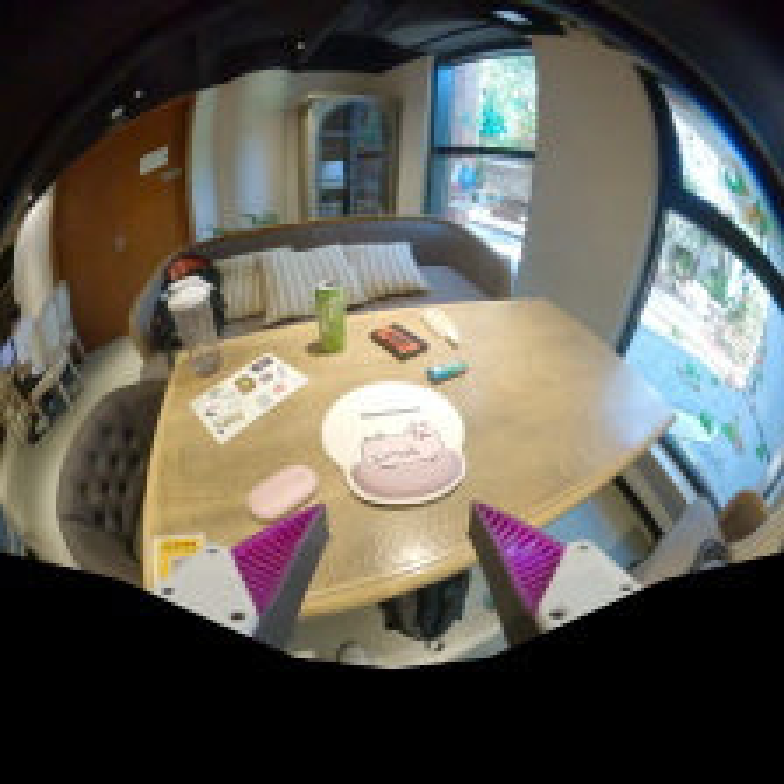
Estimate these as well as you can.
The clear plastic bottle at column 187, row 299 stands twenty-one centimetres high.
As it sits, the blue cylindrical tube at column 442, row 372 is two centimetres tall.
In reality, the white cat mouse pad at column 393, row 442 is twenty-one centimetres wide.
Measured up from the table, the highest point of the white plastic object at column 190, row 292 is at twenty-two centimetres.
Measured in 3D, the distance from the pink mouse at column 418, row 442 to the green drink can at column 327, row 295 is thirty-three centimetres.
